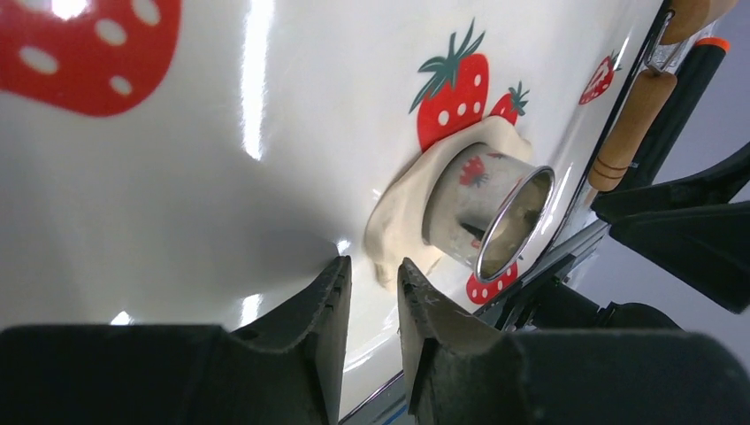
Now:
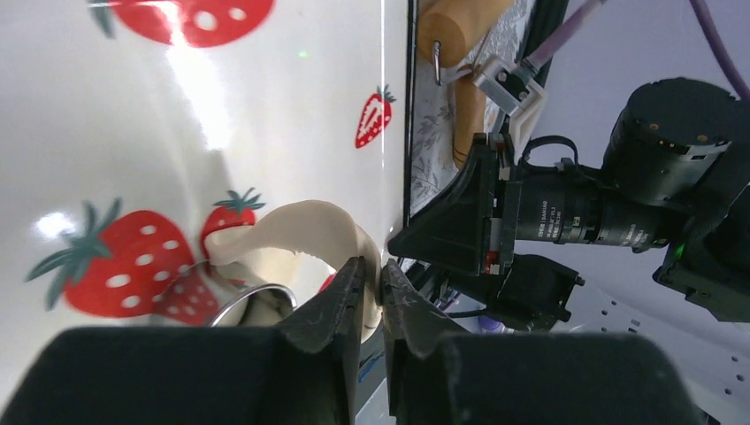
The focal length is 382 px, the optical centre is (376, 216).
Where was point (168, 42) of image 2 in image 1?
out of view
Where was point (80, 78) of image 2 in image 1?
out of view
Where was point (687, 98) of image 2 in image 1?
moved
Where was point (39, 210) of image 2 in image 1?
out of view
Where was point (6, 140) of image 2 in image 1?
out of view
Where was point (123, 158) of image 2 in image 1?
out of view
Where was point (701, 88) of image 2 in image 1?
moved
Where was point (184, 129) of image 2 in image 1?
out of view
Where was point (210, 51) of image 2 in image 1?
out of view
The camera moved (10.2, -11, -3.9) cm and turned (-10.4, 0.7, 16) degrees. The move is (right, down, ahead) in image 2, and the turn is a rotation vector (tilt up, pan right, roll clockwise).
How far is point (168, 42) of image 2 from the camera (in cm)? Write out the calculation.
Match in image 1: out of view, so can't triangulate
Depth by eye ≈ 13.7 cm
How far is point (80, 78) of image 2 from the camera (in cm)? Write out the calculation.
Match in image 1: out of view, so can't triangulate
Depth by eye ≈ 12.0 cm
